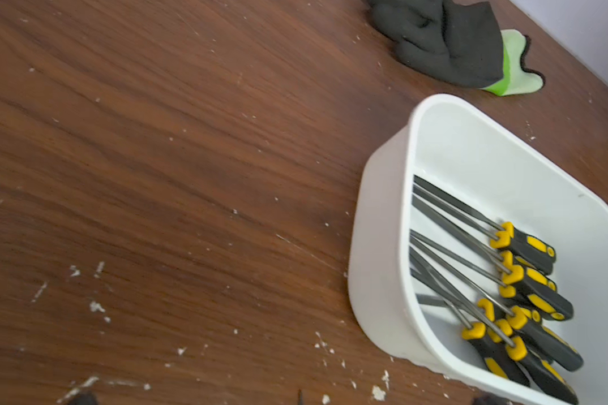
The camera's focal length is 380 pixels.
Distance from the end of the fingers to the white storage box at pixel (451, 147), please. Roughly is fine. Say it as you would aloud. twenty-four centimetres
